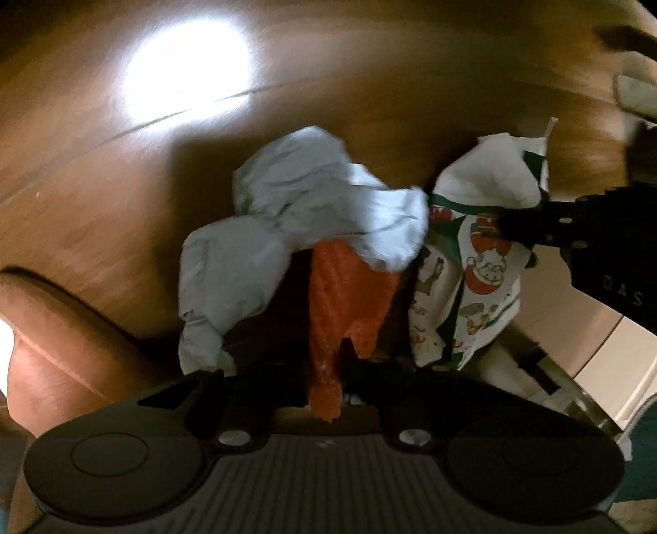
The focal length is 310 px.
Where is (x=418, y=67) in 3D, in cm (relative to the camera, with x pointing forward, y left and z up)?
(15.2, -5.7, 12.8)

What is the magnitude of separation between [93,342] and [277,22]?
203mm

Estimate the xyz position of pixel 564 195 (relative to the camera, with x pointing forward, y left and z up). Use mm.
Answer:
(249, -256, 86)

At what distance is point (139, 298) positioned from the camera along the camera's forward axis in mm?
164

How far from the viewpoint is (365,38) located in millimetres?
134

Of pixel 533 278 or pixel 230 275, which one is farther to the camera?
pixel 533 278

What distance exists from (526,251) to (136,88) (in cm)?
24.7

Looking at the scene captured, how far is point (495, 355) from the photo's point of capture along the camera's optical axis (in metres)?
0.334

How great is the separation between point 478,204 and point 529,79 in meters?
0.136

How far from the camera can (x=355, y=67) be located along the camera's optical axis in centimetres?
14.2

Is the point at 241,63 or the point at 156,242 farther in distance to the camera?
the point at 156,242

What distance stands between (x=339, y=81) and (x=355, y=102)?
1.6 centimetres

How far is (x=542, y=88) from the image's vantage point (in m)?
0.182

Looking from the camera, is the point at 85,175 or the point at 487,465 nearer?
the point at 487,465

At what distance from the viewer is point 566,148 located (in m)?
0.221

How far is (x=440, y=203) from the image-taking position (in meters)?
0.187

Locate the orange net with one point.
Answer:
[349,296]

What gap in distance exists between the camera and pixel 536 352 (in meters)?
0.371
